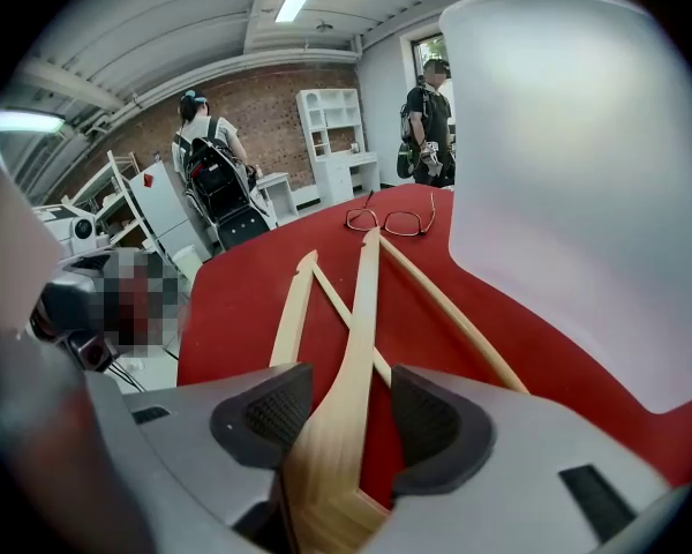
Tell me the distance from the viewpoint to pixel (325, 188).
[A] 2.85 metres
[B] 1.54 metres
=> A
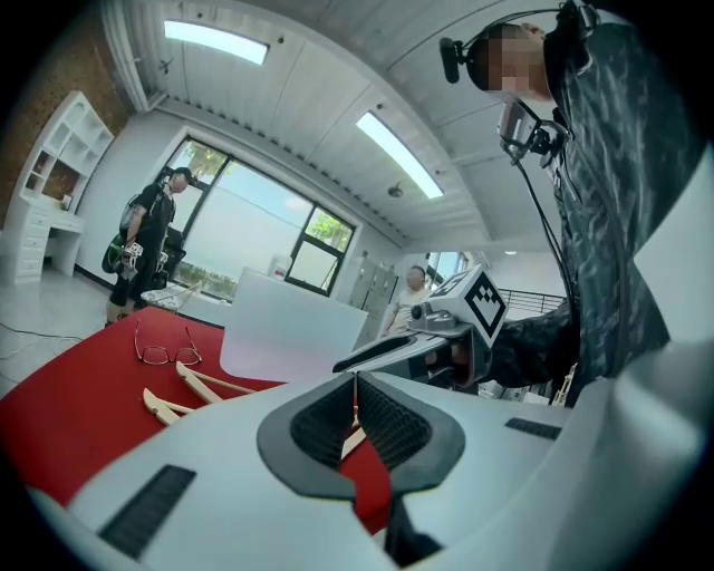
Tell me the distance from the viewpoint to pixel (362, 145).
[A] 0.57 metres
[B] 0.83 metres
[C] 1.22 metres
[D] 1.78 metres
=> D
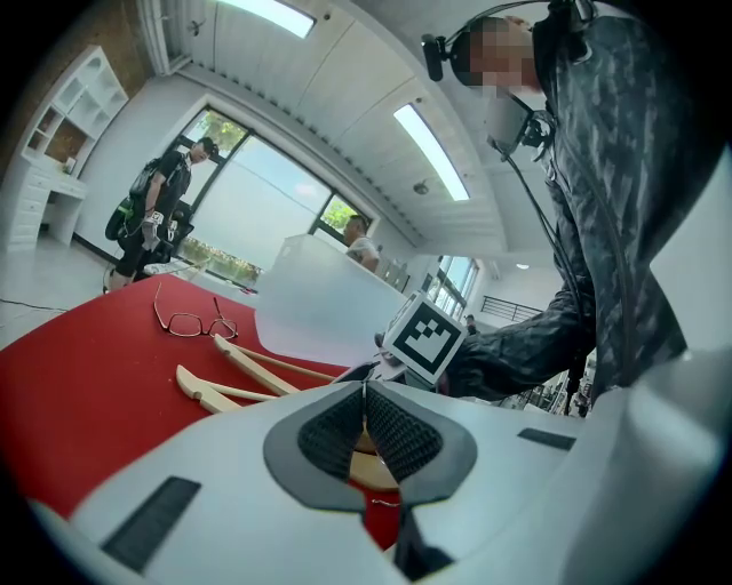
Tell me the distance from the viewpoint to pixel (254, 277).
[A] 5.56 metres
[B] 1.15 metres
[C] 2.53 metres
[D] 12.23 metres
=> C
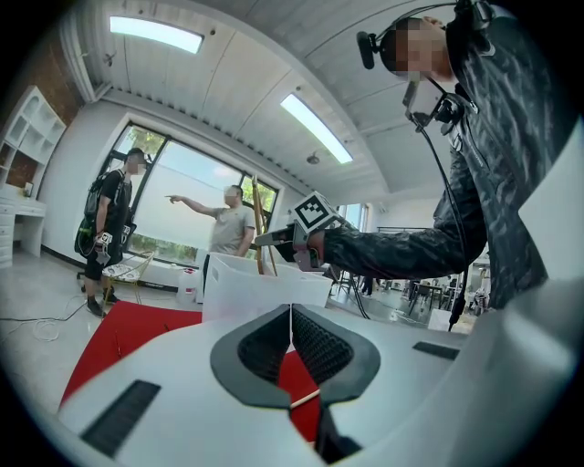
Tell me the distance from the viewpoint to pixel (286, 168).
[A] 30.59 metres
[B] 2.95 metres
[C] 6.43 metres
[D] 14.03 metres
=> B
